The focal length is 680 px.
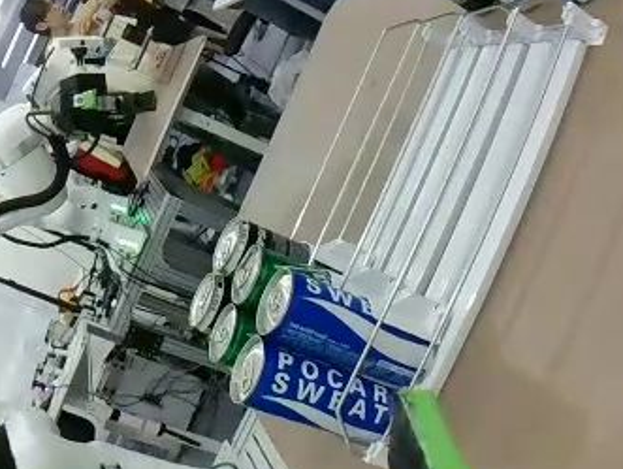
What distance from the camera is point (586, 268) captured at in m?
0.428

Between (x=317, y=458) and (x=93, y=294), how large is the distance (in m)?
2.505

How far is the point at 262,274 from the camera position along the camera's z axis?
1.787ft

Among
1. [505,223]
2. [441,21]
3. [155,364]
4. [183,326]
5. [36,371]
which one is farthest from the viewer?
[155,364]

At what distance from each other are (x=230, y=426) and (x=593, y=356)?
2855 millimetres

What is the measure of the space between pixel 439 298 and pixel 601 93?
20.5 cm

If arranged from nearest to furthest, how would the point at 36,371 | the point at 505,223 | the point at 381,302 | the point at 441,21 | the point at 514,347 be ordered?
the point at 514,347
the point at 505,223
the point at 381,302
the point at 441,21
the point at 36,371

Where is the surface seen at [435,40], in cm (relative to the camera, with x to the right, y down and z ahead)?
(13.1, -19.9, 68.6)

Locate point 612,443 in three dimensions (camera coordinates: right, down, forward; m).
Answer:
(0.174, 0.117, 0.354)

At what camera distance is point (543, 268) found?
46.5cm

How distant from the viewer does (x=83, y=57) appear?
3.147 feet

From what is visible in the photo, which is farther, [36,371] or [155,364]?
[155,364]

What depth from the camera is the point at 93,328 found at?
2.920 m

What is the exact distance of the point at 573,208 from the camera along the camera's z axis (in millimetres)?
459

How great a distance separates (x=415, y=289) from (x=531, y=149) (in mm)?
155

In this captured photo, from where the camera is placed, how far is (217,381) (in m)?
3.407

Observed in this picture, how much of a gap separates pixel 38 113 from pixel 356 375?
2.279ft

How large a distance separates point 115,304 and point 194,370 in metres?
0.745

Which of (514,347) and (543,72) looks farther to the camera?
(543,72)

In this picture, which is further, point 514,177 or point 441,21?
point 441,21

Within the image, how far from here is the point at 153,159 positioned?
2.490m

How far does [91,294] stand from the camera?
9.655 feet

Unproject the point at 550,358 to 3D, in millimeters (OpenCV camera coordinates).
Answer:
(157, 79, 425)
